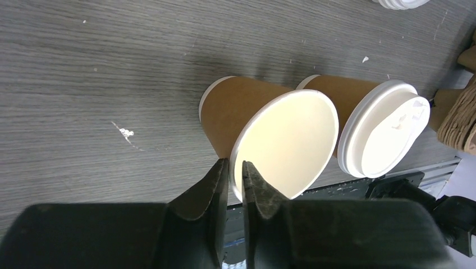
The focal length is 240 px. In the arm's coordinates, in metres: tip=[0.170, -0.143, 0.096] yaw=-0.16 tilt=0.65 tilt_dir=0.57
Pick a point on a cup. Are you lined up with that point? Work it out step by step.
Cup: pixel (252, 135)
Where the gripper would land if it went straight down: (215, 146)
Offset right in the image ~ 0.010 m
Offset up in the image ~ 0.020 m
Image right, in the arm's axes = (cos(yaw), sin(yaw)) = (cos(-0.16), sin(-0.16)) = (0.987, -0.159)
Image up, in the arm's axes = (-sin(yaw), cos(yaw)) = (0.159, 0.987)
Move = offset right * image right + offset up * image up = 0.010 * (0.987, -0.159) + 0.020 * (0.159, 0.987) = (0.013, 0.018) m
New position = tip + move = (0.170, -0.143) + (0.013, 0.018) = (0.183, -0.125) m
Distance to move = sqrt(0.013**2 + 0.018**2) = 0.022 m
Lined up (within 0.02 m)? 0.022 >= 0.02, so no
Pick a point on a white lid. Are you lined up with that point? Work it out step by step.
White lid: pixel (387, 121)
Where the gripper would land if it went straight down: (215, 146)
Offset right in the image ~ 0.123 m
Offset up in the image ~ 0.011 m
Image right, in the arm's axes = (cos(yaw), sin(yaw)) = (cos(-0.16), sin(-0.16)) = (0.987, -0.159)
Image up, in the arm's axes = (-sin(yaw), cos(yaw)) = (0.159, 0.987)
Move = offset right * image right + offset up * image up = 0.123 * (0.987, -0.159) + 0.011 * (0.159, 0.987) = (0.123, -0.009) m
New position = tip + move = (0.170, -0.143) + (0.123, -0.009) = (0.293, -0.152) m
Distance to move = sqrt(0.123**2 + (-0.009)**2) = 0.123 m
Lined up (within 0.02 m)? 0.123 >= 0.02, so no
